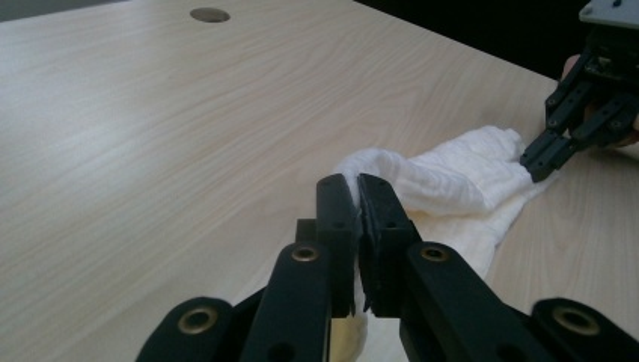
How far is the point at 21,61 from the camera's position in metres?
0.287

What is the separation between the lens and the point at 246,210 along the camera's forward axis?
0.217 m

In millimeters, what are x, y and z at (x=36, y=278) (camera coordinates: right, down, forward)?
(-144, 49, 165)

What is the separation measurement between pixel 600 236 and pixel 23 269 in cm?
38.2

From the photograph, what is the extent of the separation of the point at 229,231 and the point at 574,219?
269 millimetres

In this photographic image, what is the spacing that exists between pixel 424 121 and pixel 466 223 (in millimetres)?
135

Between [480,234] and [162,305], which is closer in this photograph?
[162,305]

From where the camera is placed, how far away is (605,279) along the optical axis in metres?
0.225

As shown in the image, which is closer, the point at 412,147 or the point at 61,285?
the point at 61,285

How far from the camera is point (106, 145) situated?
0.772 ft

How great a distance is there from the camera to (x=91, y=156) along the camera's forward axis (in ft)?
0.743

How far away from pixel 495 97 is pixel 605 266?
0.743ft

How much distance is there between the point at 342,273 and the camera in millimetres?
74

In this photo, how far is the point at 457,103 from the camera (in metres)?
0.367

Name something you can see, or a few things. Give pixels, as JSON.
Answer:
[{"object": "towel", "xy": [443, 177]}]

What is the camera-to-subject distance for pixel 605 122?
249 millimetres

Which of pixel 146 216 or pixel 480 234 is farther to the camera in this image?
pixel 480 234

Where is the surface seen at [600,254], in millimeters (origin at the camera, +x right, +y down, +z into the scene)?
(208, 54, 241)
